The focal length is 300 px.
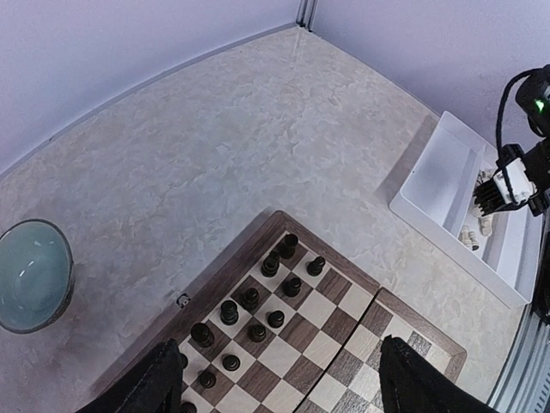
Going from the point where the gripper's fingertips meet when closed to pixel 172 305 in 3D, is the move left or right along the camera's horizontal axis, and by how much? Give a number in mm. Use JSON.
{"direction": "left", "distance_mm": 110}

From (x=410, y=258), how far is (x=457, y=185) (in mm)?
180

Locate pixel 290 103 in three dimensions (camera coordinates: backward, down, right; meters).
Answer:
(-0.479, -0.169, 0.023)

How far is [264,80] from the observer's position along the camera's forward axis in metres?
0.504

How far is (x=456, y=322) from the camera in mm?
323

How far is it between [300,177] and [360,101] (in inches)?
8.70

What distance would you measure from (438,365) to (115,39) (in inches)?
24.85

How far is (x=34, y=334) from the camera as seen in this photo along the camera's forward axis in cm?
24.5

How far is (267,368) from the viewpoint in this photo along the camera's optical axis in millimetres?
254

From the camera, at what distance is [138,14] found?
385mm

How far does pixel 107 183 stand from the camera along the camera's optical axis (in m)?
0.357

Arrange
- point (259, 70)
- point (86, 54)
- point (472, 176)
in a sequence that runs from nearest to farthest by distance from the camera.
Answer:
point (86, 54) → point (472, 176) → point (259, 70)

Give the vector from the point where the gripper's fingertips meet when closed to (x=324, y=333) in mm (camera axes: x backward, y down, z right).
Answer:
(-184, 73, 46)

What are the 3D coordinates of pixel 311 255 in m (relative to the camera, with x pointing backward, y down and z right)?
(-0.319, 0.052, 0.038)

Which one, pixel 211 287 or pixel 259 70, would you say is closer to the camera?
pixel 211 287

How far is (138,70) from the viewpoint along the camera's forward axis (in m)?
0.470

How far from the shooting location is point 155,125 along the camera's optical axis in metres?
0.418

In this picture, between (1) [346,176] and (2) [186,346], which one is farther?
(1) [346,176]

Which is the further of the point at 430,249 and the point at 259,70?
the point at 259,70

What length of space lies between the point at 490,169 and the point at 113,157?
635 millimetres

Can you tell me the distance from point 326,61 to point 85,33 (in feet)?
1.488

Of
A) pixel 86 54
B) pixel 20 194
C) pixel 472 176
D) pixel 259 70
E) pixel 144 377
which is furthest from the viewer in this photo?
pixel 259 70

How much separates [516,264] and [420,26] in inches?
19.56

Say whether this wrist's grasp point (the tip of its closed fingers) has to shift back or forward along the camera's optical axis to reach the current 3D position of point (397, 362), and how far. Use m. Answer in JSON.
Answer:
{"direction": "back", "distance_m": 0.017}

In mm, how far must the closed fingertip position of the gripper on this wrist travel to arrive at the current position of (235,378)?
188

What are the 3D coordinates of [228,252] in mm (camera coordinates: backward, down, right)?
(-332, 50, -53)

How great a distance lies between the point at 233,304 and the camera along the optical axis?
0.863ft
